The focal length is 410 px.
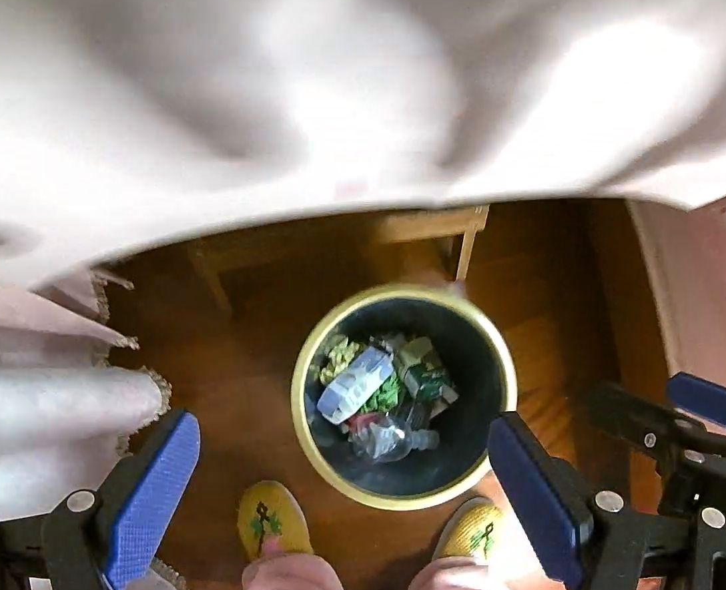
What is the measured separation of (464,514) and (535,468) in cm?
58.0

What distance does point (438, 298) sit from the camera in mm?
409

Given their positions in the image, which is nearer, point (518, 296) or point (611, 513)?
point (611, 513)

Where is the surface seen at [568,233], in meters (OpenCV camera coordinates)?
(0.376, -0.112, 0.681)

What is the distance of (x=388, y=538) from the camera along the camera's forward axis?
568 millimetres

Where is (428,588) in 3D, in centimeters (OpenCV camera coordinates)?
(9.8, 40.7, 46.4)

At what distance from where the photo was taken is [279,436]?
0.59 meters

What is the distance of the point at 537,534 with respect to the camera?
75 millimetres

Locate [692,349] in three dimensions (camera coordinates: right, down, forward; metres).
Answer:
(0.368, 0.057, 0.346)

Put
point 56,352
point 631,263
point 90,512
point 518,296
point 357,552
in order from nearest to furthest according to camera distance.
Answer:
point 90,512
point 56,352
point 631,263
point 357,552
point 518,296

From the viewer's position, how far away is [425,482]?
0.44 meters

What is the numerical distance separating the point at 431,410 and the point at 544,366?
25.2 cm

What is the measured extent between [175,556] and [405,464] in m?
0.43

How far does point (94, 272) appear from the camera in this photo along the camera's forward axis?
1.675 ft

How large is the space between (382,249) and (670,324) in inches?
17.15

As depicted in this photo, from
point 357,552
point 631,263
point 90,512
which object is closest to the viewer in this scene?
point 90,512

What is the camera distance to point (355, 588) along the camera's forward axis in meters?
0.55

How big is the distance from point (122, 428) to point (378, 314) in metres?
0.35

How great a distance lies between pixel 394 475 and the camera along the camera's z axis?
1.550ft

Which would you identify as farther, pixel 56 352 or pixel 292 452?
pixel 292 452

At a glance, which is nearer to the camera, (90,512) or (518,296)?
(90,512)

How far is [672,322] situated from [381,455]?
399mm

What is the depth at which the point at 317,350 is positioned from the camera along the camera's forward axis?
0.40 metres
